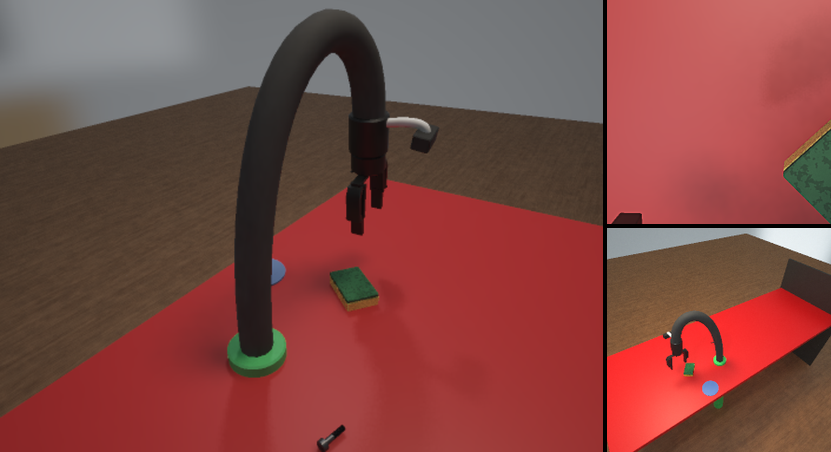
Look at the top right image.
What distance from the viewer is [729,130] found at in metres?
0.290

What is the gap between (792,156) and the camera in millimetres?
277

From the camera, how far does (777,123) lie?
0.927 ft

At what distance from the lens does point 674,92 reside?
291 mm

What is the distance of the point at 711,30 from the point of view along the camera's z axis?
0.276m

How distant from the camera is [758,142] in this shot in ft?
0.945
